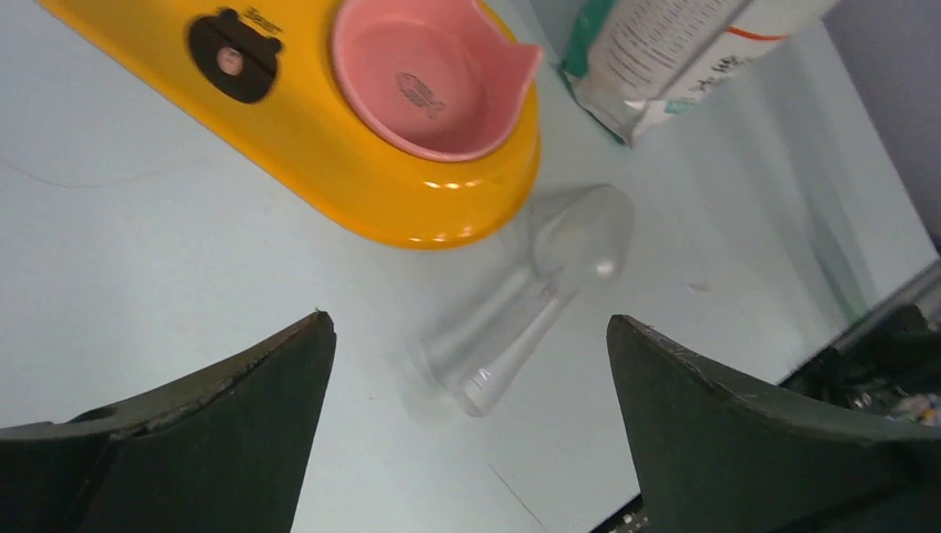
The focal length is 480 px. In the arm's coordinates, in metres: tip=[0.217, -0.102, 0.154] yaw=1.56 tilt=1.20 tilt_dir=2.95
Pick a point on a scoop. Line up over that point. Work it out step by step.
Scoop: at (478, 350)
Spot straight below the gripper: (363, 362)
Gap right in the picture ≈ 0.076 m
Gap up in the picture ≈ 0.011 m
Picture right, in the arm's axes = (cos(yaw), sin(yaw)) = (cos(1.56), sin(1.56)) = (0.011, 1.000)
Picture up, in the arm's axes = (-sin(yaw), cos(yaw)) = (-1.000, 0.011)
Move = gap right × picture right + gap up × picture up = 0.076 × (0.011, 1.000) + 0.011 × (-1.000, 0.011) = (-0.010, 0.076) m
New position = tip + move = (0.217, -0.102) + (-0.010, 0.076) = (0.207, -0.026) m
Distance to move = √((-0.010)² + 0.076²) = 0.077 m
Lined up before moving (within 0.02 m)? 0.077 ≥ 0.02, so no
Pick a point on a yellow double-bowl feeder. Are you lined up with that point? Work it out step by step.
Yellow double-bowl feeder: at (396, 141)
Spot straight below the gripper: (363, 362)
Gap right in the picture ≈ 0.002 m
Gap up in the picture ≈ 0.122 m
Picture right, in the arm's axes = (cos(yaw), sin(yaw)) = (cos(1.56), sin(1.56)) = (0.011, 1.000)
Picture up, in the arm's axes = (-sin(yaw), cos(yaw)) = (-1.000, 0.011)
Move = gap right × picture right + gap up × picture up = 0.002 × (0.011, 1.000) + 0.122 × (-1.000, 0.011) = (-0.122, 0.003) m
New position = tip + move = (0.217, -0.102) + (-0.122, 0.003) = (0.095, -0.099) m
Distance to move = √((-0.122)² + 0.003²) = 0.122 m
Lined up (within 0.02 m)? 0.122 ≥ 0.02, so no
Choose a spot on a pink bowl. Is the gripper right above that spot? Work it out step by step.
Pink bowl: at (433, 71)
Spot straight below the gripper: (363, 362)
Gap right in the picture ≈ 0.033 m
Gap up in the picture ≈ 0.200 m
Picture right, in the arm's axes = (cos(yaw), sin(yaw)) = (cos(1.56), sin(1.56)) = (0.011, 1.000)
Picture up, in the arm's axes = (-sin(yaw), cos(yaw)) = (-1.000, 0.011)
Move = gap right × picture right + gap up × picture up = 0.033 × (0.011, 1.000) + 0.200 × (-1.000, 0.011) = (-0.200, 0.035) m
New position = tip + move = (0.217, -0.102) + (-0.200, 0.035) = (0.017, -0.067) m
Distance to move = √((-0.200)² + 0.035²) = 0.203 m
Lined up (within 0.02 m)? 0.203 ≥ 0.02, so no
